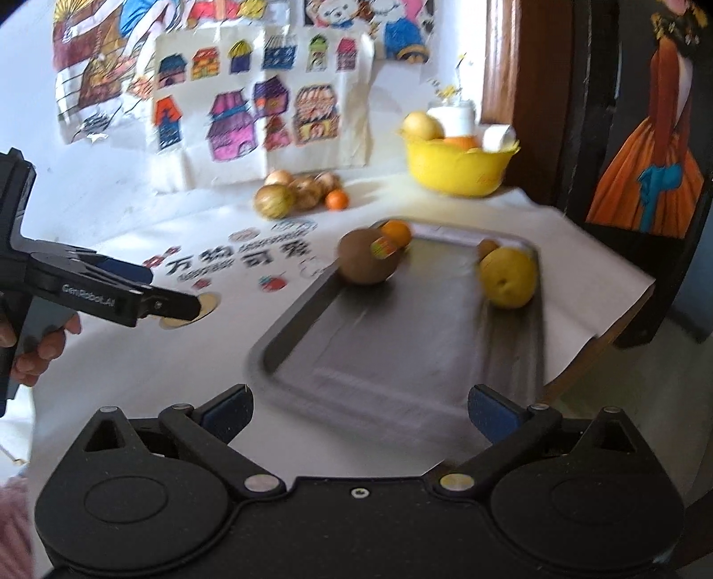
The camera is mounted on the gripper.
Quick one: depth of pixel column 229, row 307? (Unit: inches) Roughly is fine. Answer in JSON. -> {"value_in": 14}
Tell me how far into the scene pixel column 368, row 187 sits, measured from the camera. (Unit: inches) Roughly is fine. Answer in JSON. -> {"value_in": 23}
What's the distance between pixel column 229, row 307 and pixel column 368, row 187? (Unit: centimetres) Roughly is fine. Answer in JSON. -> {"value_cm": 35}
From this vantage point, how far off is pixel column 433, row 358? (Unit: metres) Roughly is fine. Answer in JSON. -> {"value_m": 0.26}
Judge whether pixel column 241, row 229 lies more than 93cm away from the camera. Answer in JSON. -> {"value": false}
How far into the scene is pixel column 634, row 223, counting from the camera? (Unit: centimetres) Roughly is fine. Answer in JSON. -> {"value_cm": 82}
